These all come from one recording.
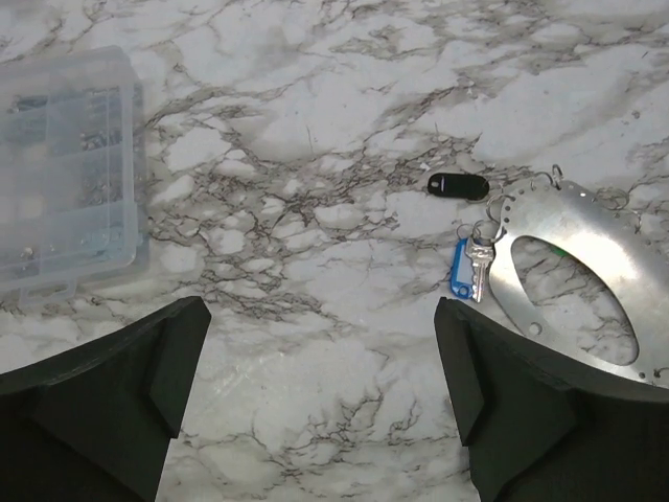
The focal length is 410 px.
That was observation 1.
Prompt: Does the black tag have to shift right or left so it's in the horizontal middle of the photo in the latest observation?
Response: Left

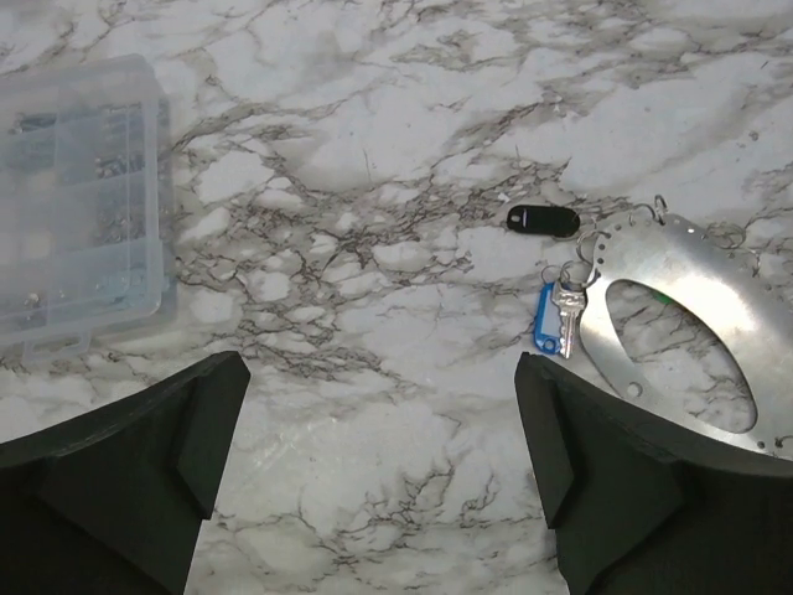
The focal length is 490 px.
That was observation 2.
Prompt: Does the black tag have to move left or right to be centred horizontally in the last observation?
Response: Left

